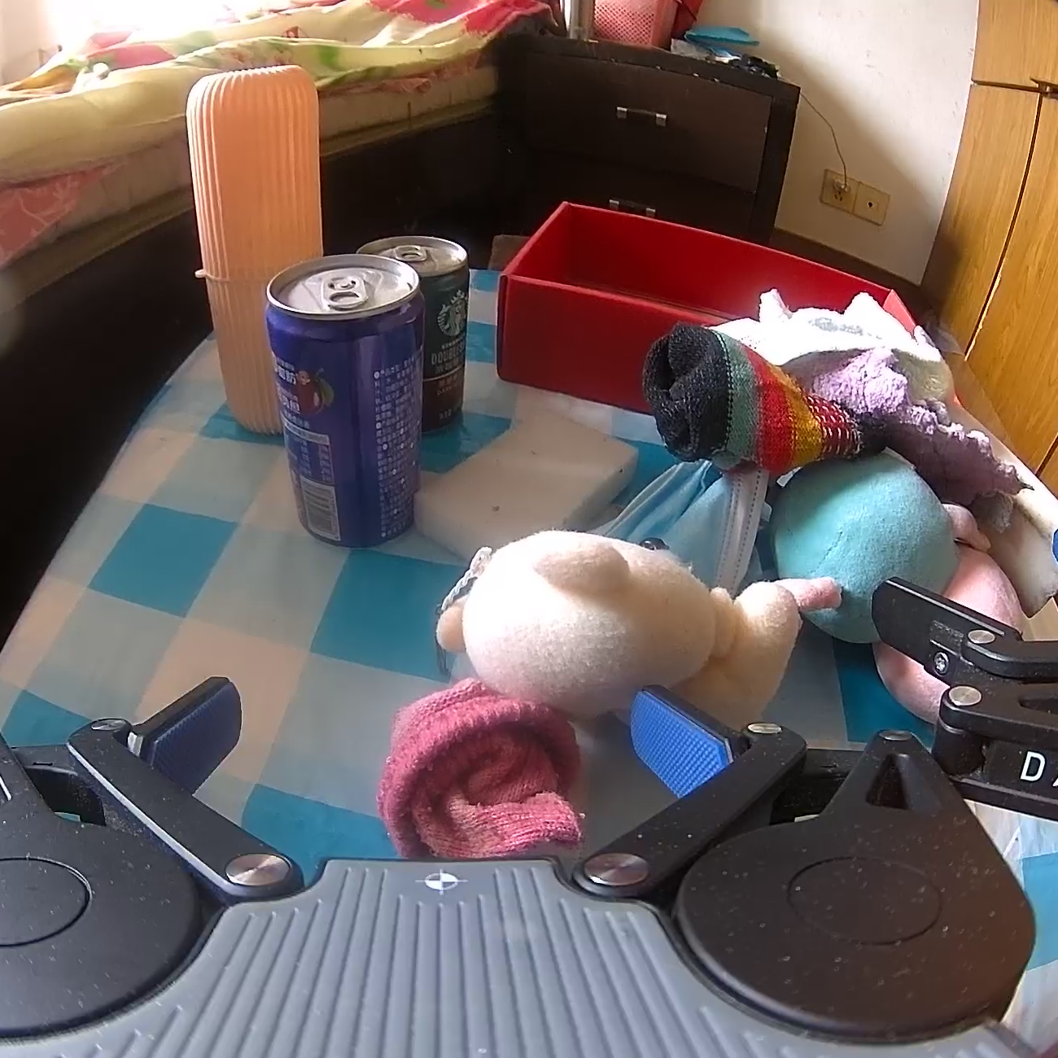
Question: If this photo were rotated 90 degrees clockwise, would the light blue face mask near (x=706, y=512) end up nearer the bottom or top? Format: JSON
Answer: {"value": "bottom"}

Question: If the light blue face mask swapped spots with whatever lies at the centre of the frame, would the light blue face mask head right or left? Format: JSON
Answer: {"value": "left"}

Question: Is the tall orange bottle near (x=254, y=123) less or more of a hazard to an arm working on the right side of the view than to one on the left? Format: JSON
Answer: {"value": "less"}

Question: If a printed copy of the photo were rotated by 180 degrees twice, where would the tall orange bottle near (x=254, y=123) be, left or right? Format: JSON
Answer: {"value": "left"}

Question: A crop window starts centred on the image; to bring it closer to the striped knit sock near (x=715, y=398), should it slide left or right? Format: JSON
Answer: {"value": "right"}

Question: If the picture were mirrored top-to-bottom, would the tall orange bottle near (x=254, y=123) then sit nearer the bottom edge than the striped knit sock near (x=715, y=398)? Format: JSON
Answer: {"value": "yes"}

